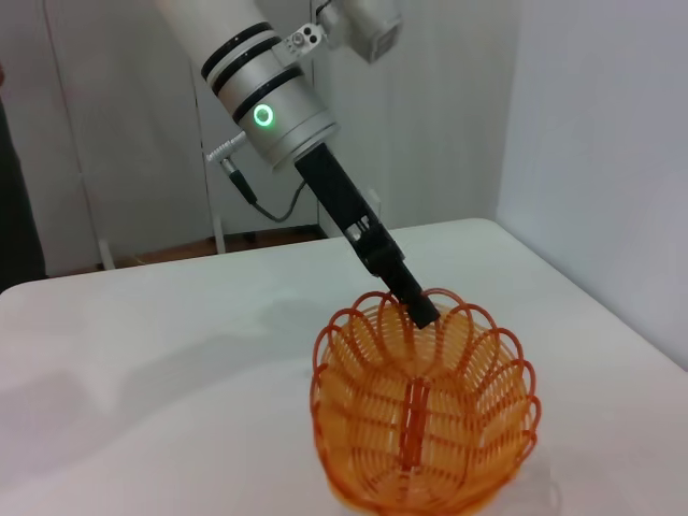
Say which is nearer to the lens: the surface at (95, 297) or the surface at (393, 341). Of the surface at (95, 297) and the surface at (393, 341), the camera is closer to the surface at (393, 341).
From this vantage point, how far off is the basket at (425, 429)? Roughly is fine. The camera's distance to the basket at (425, 429) comes out to 46 centimeters.
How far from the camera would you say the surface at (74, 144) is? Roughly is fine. The camera is separated from the surface at (74, 144) by 185 centimeters.
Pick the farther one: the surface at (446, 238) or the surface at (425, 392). Looking at the surface at (446, 238) and the surface at (425, 392), the one further back is the surface at (446, 238).
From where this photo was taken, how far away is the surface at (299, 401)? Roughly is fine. The surface at (299, 401) appears at a camera distance of 56 centimeters.
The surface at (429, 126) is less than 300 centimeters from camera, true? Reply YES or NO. YES
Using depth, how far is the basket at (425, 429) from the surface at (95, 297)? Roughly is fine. The distance from the basket at (425, 429) to the surface at (95, 297) is 41 centimeters.
